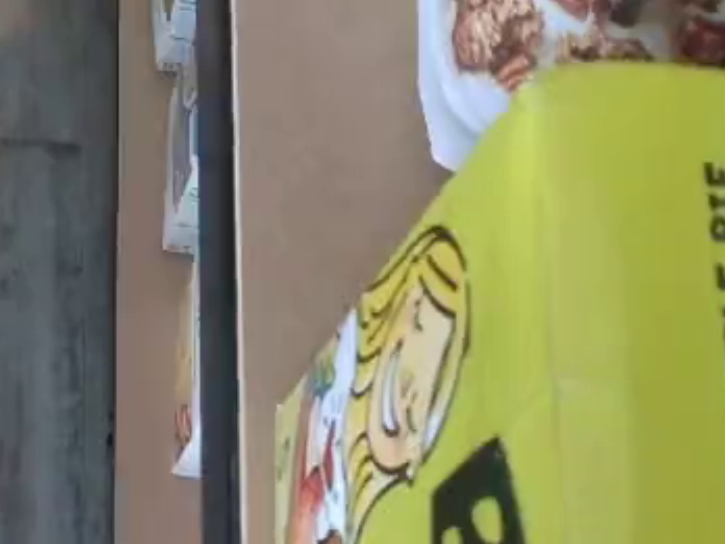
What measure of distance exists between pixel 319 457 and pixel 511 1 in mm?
107

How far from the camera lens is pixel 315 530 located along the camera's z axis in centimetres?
22.7

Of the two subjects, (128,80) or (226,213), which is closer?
(226,213)

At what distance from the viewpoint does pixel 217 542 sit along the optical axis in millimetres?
299

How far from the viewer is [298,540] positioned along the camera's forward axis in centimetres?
24.2

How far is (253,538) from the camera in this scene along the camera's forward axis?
0.881 feet

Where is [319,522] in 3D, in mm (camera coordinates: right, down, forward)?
(-8, 45, 223)

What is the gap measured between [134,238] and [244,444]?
0.737m

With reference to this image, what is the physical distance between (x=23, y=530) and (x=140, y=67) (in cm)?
38.9

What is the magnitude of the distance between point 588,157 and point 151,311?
86.1 cm

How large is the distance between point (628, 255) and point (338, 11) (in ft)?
0.663

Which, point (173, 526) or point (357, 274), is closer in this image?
point (357, 274)

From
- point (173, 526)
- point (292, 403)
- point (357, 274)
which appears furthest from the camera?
point (173, 526)

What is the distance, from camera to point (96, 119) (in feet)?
3.622

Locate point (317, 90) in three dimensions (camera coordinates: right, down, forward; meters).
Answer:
(-0.011, -0.044, 0.311)

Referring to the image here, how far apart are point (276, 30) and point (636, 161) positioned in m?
0.192

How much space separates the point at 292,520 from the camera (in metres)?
0.249

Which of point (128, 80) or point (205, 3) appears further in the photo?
point (128, 80)

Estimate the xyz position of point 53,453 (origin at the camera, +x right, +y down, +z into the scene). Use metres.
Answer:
(-0.248, 0.145, 0.988)

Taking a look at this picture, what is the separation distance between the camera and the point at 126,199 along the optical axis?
1005 mm

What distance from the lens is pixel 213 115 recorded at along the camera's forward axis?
1.111 feet

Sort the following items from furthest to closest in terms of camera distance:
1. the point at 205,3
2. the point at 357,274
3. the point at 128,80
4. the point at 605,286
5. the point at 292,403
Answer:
the point at 128,80 > the point at 205,3 > the point at 357,274 > the point at 292,403 > the point at 605,286

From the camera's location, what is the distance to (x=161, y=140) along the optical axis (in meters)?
1.027
